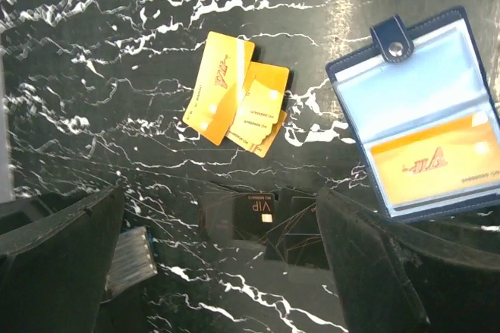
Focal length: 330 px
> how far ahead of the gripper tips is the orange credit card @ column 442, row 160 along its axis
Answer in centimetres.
Around 8.2 cm forward.
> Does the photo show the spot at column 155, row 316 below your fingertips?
Yes.
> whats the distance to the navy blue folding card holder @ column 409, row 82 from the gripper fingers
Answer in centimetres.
The navy blue folding card holder @ column 409, row 82 is 19.6 cm away.
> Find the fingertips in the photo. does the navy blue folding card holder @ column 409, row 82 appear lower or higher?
The navy blue folding card holder @ column 409, row 82 is higher in the photo.
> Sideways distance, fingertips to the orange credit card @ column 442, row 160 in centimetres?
17.9 cm to the right, more or less.
